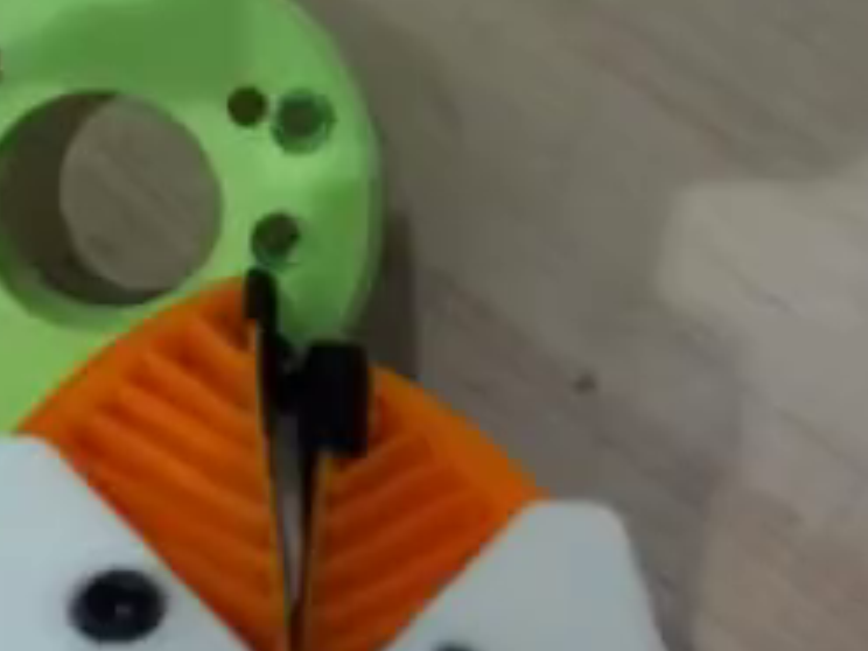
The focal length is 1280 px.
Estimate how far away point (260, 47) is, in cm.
19.0
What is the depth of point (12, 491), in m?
0.155
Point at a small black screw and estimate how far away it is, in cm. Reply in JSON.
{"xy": [120, 603], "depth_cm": 14.3}
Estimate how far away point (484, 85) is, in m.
0.229
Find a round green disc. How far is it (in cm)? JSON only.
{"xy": [82, 8], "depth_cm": 18.9}
